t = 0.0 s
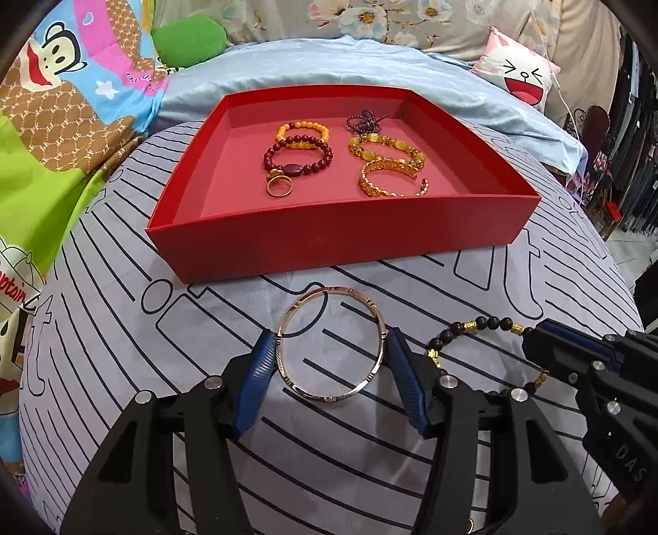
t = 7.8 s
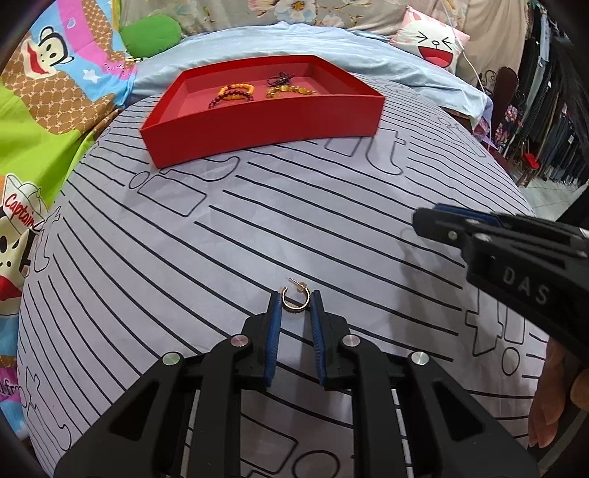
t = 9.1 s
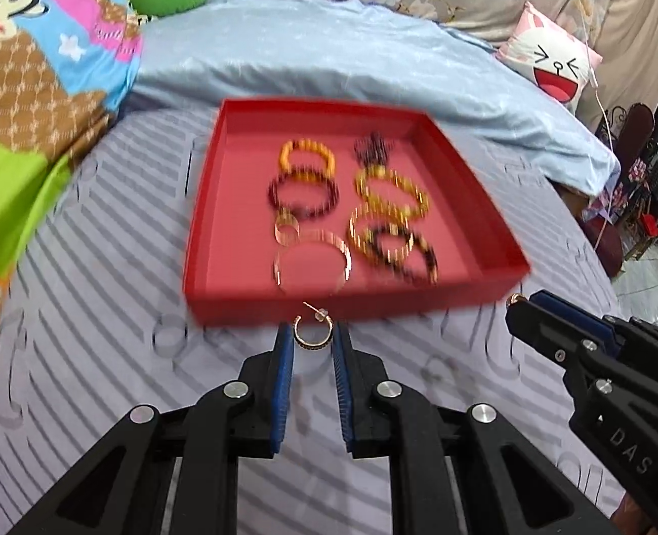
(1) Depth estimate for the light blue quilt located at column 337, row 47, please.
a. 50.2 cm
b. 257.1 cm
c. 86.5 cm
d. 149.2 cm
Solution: a.
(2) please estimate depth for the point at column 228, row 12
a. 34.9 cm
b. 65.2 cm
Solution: b.
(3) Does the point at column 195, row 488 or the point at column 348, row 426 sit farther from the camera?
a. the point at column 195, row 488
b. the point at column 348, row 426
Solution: b.
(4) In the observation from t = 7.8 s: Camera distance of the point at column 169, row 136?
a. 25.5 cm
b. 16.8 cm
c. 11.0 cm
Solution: b.
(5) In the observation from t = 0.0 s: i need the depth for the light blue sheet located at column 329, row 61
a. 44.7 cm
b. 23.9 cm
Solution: a.
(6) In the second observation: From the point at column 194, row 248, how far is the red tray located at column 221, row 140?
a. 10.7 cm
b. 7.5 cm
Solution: a.
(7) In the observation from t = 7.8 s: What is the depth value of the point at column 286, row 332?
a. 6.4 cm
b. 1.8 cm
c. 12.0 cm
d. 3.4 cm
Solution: c.
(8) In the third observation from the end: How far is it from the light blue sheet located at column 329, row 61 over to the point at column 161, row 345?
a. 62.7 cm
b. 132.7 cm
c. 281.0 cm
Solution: a.
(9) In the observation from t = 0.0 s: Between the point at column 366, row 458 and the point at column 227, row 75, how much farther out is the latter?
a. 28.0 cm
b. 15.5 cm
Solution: a.
